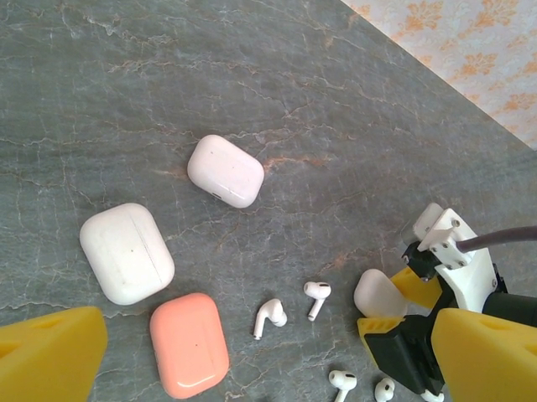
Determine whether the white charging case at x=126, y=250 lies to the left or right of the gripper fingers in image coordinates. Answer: left
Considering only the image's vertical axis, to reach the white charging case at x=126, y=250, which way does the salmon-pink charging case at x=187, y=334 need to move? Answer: up
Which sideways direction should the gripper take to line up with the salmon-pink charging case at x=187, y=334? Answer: left
